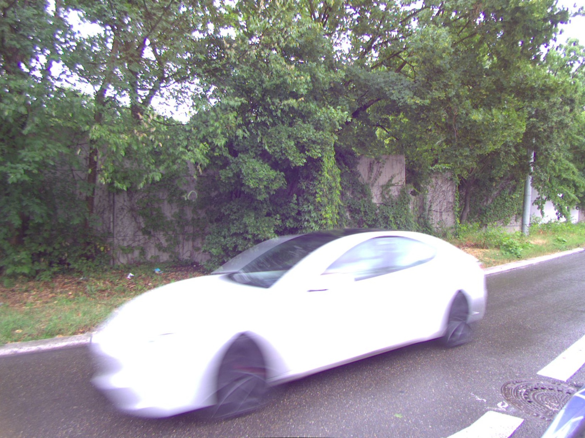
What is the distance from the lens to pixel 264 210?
26.1 ft

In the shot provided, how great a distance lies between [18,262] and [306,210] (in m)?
5.67

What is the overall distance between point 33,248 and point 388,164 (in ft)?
32.2

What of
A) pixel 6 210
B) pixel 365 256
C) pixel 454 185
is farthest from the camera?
pixel 454 185

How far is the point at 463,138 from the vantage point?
1153 cm

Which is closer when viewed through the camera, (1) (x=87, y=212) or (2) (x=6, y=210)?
(2) (x=6, y=210)

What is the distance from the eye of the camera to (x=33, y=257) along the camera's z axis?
8.02 meters

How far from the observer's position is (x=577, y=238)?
18.2 m

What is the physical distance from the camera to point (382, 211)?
11521mm

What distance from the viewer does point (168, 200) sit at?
9.50m

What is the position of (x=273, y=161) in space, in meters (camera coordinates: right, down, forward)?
(-0.39, -1.15, 7.45)

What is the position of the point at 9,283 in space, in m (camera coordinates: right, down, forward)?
(-5.11, 1.12, 6.60)

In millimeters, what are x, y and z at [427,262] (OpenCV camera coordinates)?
(1655, 514, 4453)

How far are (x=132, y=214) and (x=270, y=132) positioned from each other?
14.0 ft

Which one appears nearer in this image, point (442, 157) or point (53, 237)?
point (53, 237)

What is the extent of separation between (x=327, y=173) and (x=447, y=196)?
382 inches

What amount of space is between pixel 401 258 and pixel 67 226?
680 centimetres

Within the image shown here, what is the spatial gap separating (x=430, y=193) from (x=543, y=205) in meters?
11.4

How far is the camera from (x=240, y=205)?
7889 mm

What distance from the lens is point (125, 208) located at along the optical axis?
347 inches

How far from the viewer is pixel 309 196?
795cm

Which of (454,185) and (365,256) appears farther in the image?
(454,185)

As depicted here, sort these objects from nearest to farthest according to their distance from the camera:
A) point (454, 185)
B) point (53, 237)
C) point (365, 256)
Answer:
point (365, 256) → point (53, 237) → point (454, 185)
